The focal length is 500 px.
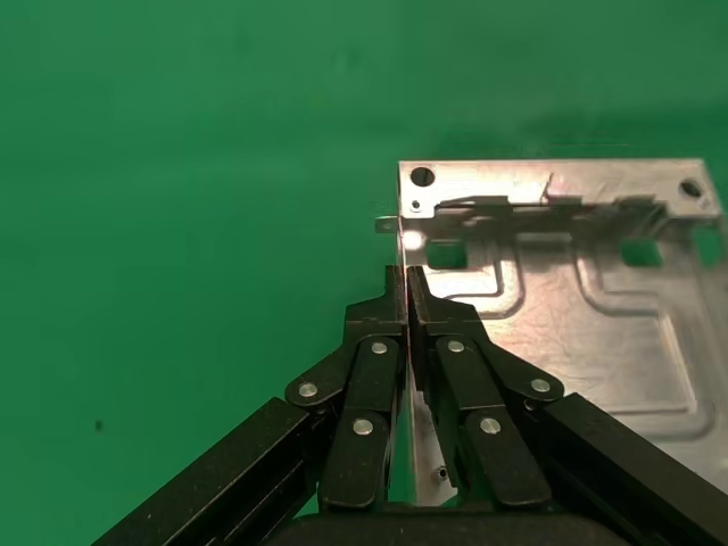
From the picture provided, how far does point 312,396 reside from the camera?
100 millimetres

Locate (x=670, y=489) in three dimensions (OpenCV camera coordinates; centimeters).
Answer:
(4.7, 3.3, 7.3)

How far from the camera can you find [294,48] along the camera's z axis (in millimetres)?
252

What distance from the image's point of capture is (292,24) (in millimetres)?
255

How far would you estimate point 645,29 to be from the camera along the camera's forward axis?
9.68 inches

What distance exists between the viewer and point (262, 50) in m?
0.252

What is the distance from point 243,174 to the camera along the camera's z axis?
22.9 cm

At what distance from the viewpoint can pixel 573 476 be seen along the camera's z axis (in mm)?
89

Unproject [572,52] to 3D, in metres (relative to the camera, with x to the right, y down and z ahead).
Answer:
(0.105, -0.110, 0.245)

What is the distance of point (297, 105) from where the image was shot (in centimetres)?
23.8

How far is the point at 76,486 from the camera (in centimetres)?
20.1

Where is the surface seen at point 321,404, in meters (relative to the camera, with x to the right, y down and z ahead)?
(-0.008, 0.026, 0.099)
